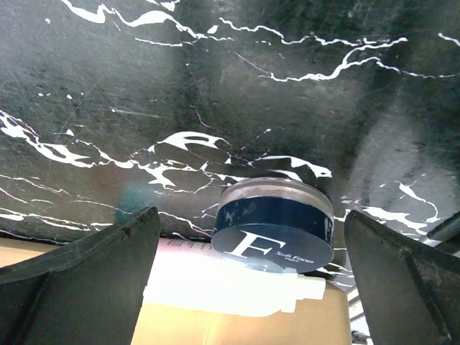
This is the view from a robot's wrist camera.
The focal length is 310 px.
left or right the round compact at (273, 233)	right
